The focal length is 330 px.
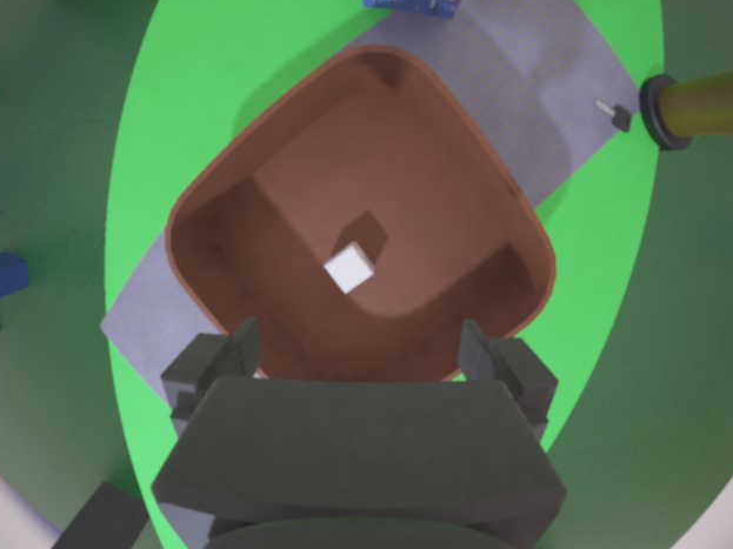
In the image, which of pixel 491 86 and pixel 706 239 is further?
pixel 706 239

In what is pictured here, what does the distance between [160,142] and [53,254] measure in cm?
148.0

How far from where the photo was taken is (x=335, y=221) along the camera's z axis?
0.283 metres

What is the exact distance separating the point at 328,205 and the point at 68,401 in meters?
2.126

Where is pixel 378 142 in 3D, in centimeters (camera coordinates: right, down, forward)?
(1.0, -11.2, 26.5)

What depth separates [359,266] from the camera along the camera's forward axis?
26.2 cm

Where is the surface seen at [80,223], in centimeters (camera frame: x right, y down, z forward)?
(-120.4, -21.5, 101.4)

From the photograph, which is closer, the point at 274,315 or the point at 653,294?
the point at 274,315

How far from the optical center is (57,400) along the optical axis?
1.280 metres

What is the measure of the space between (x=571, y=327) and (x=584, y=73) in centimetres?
26.8

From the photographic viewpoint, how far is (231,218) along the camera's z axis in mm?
285

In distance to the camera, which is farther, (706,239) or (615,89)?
(706,239)

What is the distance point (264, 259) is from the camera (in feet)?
0.961

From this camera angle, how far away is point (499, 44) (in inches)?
9.41

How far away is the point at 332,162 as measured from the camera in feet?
0.888

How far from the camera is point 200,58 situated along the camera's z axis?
25.0 cm

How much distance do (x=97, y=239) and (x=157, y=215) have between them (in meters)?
1.152
